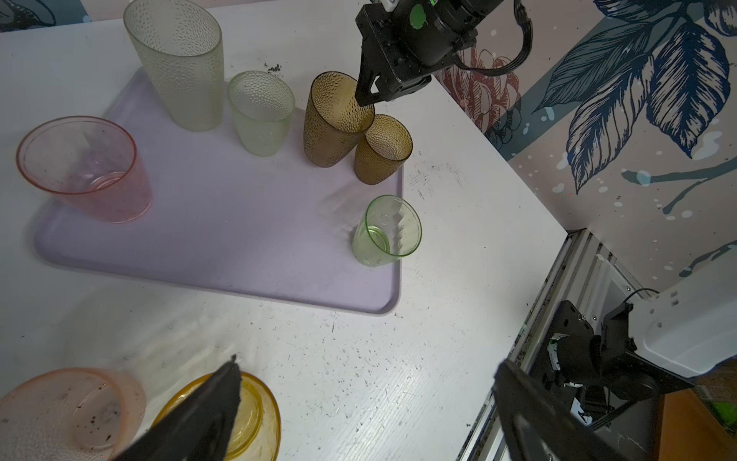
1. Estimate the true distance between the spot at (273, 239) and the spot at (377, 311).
15.8 centimeters
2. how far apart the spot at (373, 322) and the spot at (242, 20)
50.9 centimeters
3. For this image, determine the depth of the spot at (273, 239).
32.5 centimeters
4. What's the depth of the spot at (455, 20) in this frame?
19.6 centimeters
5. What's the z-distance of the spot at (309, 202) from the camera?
36.1 centimeters
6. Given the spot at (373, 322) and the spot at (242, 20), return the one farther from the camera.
the spot at (242, 20)
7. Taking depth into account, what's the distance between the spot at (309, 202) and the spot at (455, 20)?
24.9 centimeters
